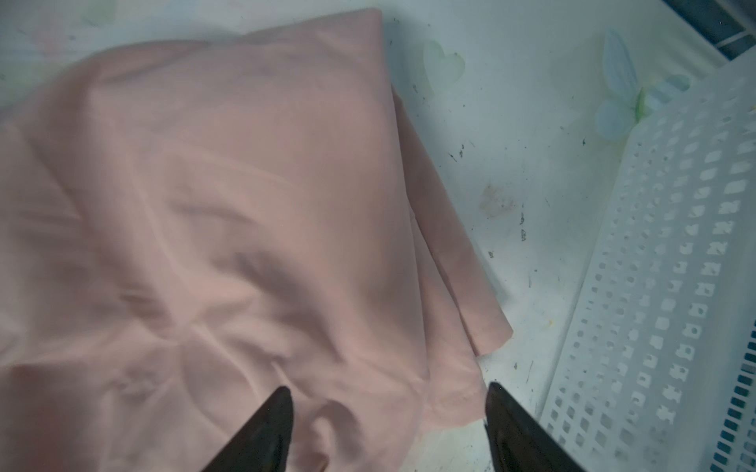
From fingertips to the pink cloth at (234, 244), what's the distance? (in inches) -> 3.8in, roughly.
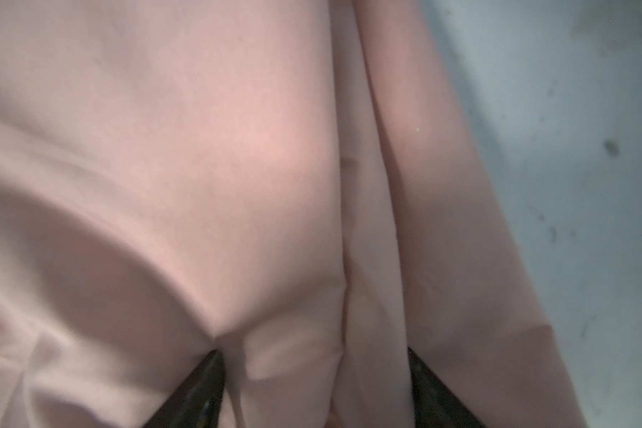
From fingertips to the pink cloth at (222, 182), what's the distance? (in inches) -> 2.7in, roughly.
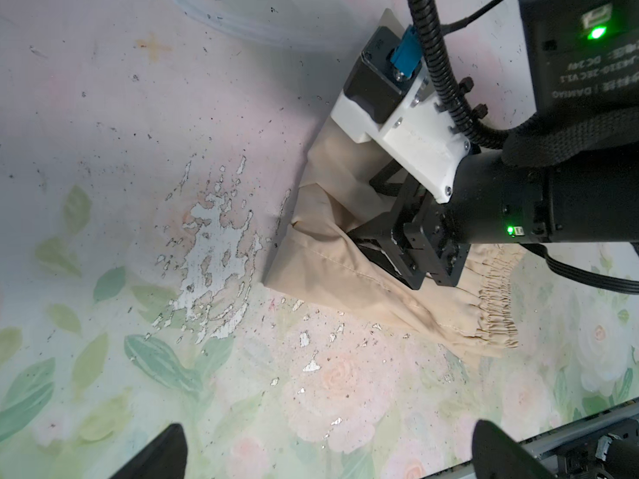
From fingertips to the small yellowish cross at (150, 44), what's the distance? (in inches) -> 11.4in, roughly.
